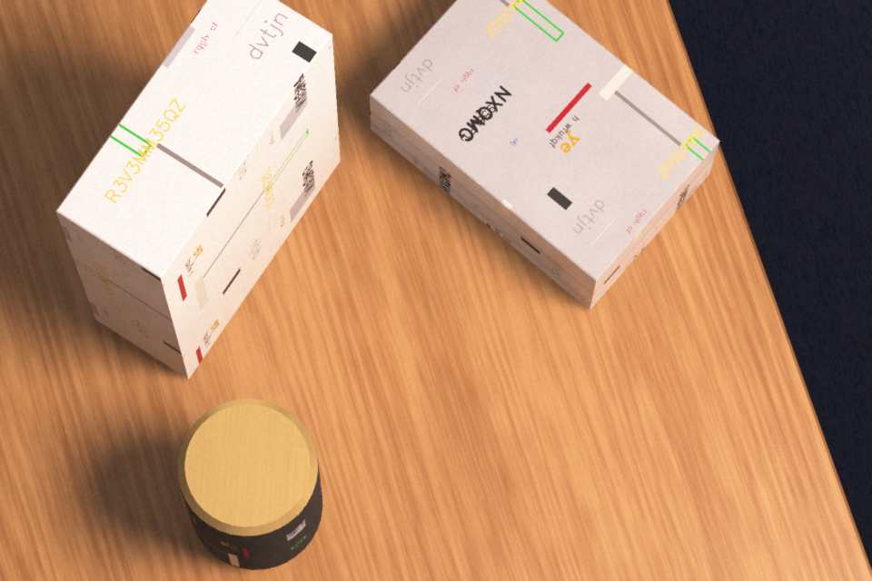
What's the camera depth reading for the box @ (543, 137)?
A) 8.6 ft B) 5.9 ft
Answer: B
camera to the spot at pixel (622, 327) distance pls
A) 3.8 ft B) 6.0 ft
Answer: B
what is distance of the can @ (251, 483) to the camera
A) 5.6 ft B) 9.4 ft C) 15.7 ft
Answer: A
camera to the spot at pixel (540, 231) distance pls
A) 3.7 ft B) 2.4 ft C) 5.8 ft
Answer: C
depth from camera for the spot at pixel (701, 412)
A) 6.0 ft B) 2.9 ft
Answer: A
